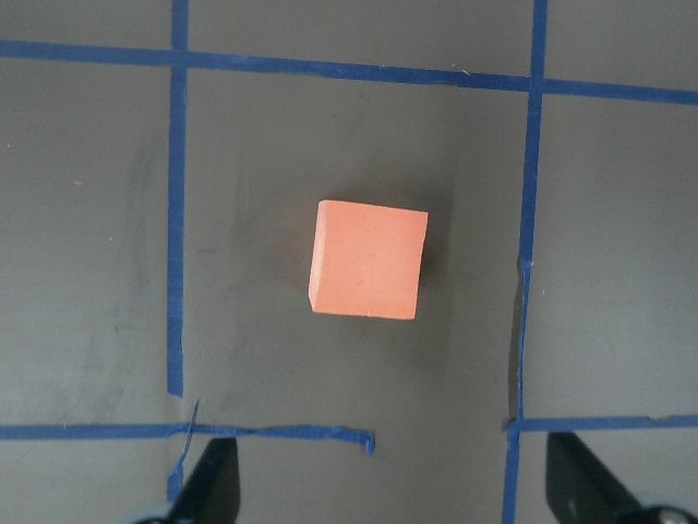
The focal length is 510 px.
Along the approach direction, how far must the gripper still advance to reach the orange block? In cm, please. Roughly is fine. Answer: 13
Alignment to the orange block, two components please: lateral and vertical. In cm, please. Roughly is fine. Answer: 0 left, 5 up
